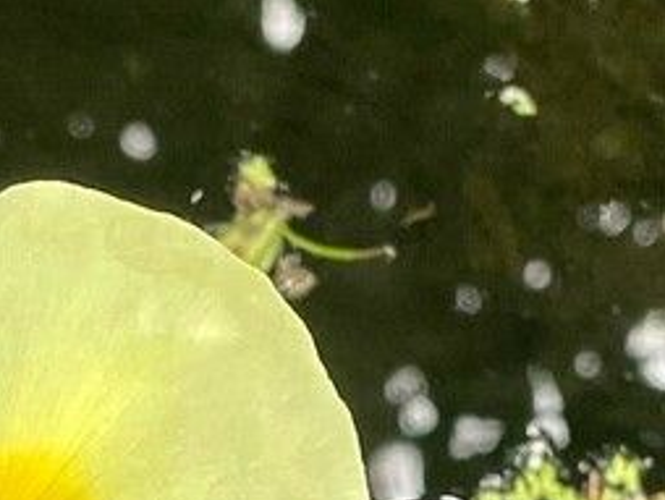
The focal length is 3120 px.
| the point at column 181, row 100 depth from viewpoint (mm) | 335 |
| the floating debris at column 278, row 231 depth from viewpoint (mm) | 320 |
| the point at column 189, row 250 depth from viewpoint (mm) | 235 |
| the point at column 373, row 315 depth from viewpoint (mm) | 331 |
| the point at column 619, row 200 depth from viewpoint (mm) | 338 |
